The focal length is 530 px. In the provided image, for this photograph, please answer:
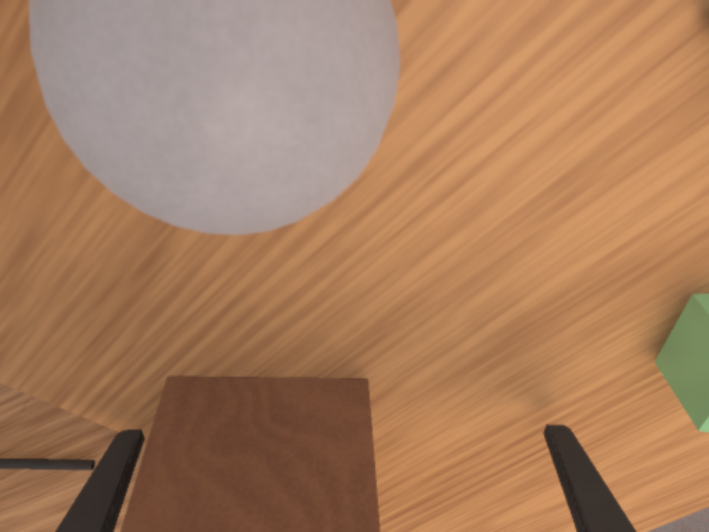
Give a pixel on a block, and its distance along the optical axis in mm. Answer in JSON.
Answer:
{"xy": [258, 457], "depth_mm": 117}

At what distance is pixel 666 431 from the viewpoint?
0.159 m

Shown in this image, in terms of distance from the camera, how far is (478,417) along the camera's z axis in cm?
15.1

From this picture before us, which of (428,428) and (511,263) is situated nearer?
(511,263)

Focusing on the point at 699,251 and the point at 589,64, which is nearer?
the point at 589,64

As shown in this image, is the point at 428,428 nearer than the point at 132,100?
No

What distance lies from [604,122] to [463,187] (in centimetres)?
2.8

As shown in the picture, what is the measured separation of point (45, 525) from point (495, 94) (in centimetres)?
20.1

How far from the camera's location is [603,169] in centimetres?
10.3

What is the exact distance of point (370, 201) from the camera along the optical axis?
105mm

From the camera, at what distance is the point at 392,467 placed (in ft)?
0.542

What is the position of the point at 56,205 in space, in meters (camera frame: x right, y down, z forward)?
(-0.058, -0.012, 0.103)

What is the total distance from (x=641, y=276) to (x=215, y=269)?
0.095m

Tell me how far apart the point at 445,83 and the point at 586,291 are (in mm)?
62

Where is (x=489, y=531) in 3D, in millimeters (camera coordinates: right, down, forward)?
(50, 97, 194)

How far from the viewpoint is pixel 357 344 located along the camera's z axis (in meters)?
0.130

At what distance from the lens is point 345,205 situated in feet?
0.346

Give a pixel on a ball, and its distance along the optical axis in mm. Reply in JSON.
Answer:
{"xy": [219, 101], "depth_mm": 48}

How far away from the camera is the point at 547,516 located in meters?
0.189
